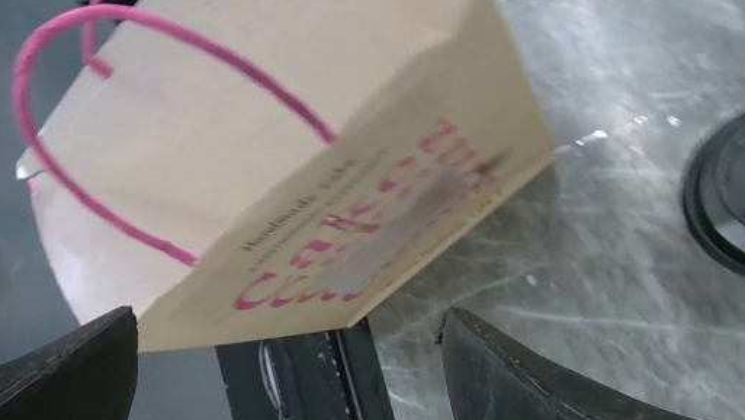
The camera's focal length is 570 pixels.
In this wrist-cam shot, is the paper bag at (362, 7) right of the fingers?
yep
